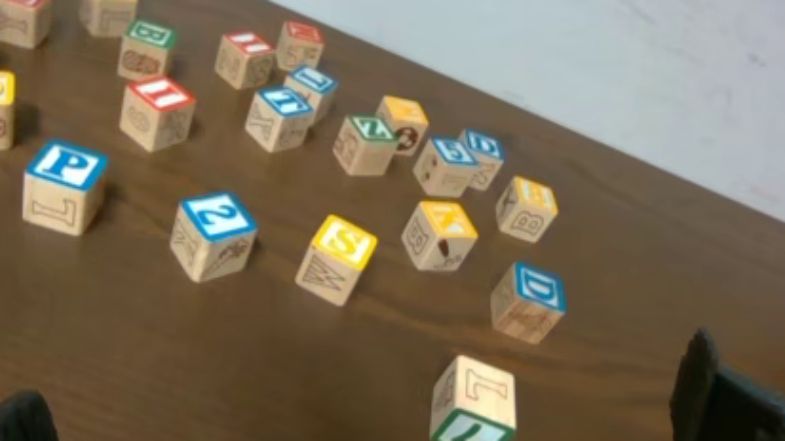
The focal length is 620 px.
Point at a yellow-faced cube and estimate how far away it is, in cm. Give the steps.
Position in the image: (343, 246)
Edge pixels: (317, 293), (354, 224)
Size in pixels = √((354 − 317)² + (293 − 224)²) = 78 px
Physical size ≈ 4.1 cm
Depth = focal length × physical size / size in pixels = 620 × 4.1 / 78 = 32.6 cm
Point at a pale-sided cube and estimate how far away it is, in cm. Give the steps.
Position in the image: (215, 227)
Edge pixels: (172, 245), (255, 224)
Size in pixels = √((255 − 172)² + (245 − 224)²) = 86 px
Physical size ≈ 4.4 cm
Depth = focal length × physical size / size in pixels = 620 × 4.4 / 86 = 31.7 cm
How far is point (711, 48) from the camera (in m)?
0.554
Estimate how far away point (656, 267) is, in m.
0.483
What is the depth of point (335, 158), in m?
0.434
